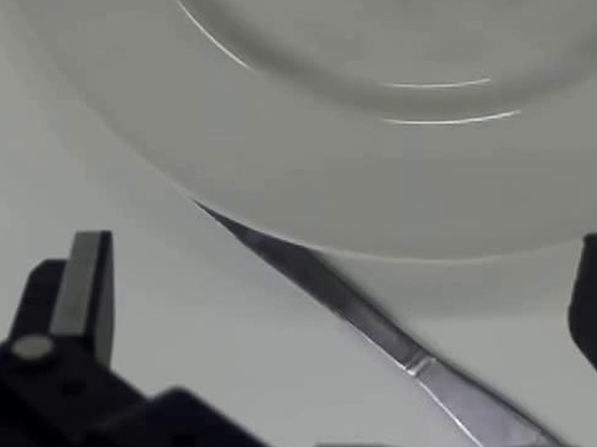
the metal knife located at (x=371, y=320) ↔ point (x=355, y=173) distance: 0.053 meters.
direct distance point (x=349, y=355)–point (x=226, y=353): 0.038 meters.
point (x=147, y=425) → point (x=197, y=326) length: 0.172 meters.
measured depth of the metal knife located at (x=371, y=320): 0.268 meters.
less depth (point (x=441, y=131) vs point (x=0, y=435)): Point (x=0, y=435).
est. distance point (x=441, y=131) to point (x=0, y=435): 0.166 meters.
